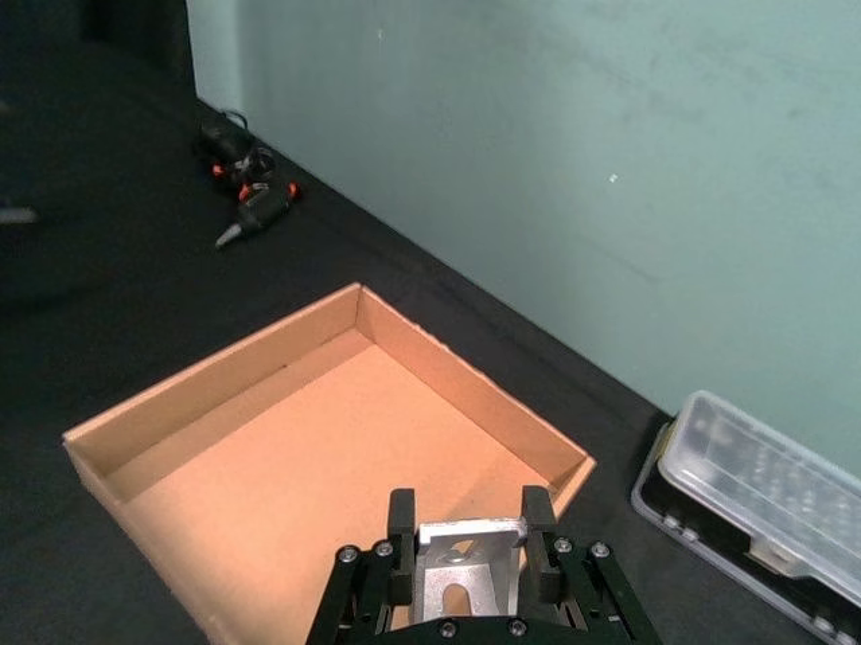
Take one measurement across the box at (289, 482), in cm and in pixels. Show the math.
Physical size ~ 20.9 cm
Opposite edges: (147, 555), (490, 381)
Apparent size = sqrt((490 - 147)**2 + (555 - 381)**2) = 385 px
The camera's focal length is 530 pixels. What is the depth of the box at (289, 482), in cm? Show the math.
Depth = focal length * physical size / apparent size = 530 * 20.9 / 385 = 28.8 cm
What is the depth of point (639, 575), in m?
0.311
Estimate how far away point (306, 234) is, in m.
0.477
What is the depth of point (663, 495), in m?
0.324
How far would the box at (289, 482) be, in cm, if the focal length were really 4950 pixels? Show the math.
Depth = focal length * physical size / apparent size = 4950 * 20.9 / 385 = 268.7 cm
